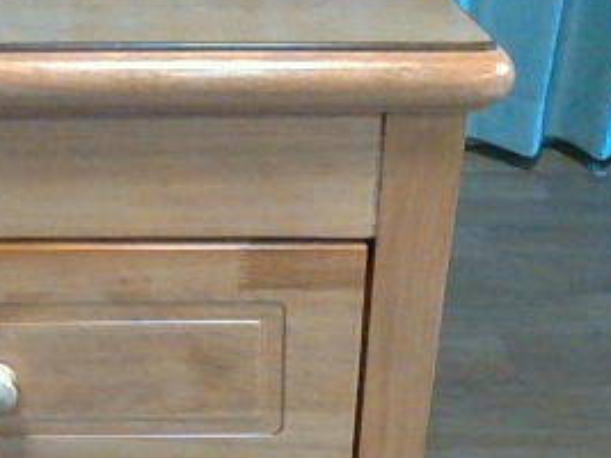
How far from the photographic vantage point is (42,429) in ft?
1.56

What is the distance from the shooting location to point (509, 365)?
3.639 feet

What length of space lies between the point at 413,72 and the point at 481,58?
0.03 m

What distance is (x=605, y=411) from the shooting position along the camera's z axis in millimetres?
1034

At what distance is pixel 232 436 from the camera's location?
0.48 metres

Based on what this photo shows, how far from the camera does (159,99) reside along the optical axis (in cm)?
39.1

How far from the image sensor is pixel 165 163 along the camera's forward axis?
413 millimetres

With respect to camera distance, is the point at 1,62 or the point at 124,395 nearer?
the point at 1,62

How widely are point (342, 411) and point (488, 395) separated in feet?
1.99

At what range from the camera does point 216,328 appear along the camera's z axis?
17.85 inches

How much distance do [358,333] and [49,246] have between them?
0.519ft

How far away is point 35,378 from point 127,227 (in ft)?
0.33

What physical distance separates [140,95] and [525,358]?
33.08 inches

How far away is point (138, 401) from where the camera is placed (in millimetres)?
470

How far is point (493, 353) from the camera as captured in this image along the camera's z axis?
113.0cm

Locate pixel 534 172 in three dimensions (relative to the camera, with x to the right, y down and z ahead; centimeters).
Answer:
(41.7, -9.9, 171.9)

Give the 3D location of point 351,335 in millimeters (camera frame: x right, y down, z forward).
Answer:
(23, 54, 461)

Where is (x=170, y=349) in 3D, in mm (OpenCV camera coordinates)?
(-69, 61, 457)

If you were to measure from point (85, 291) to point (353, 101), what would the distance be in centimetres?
15.8
